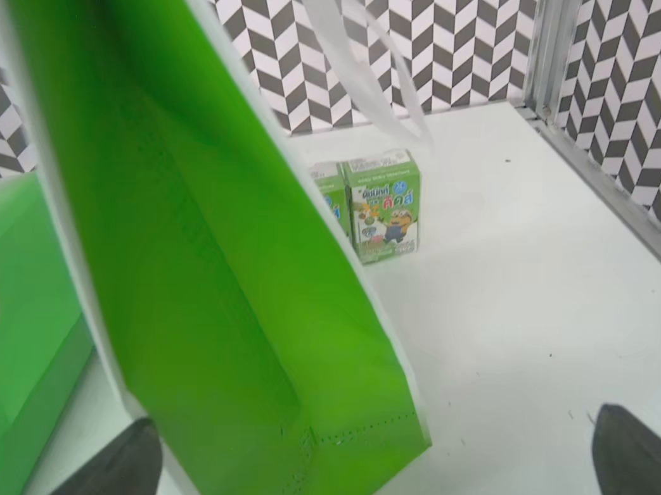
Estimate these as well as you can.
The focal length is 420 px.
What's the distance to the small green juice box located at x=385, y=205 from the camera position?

roughly 0.302 m

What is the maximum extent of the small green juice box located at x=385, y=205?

roughly 0.075 m

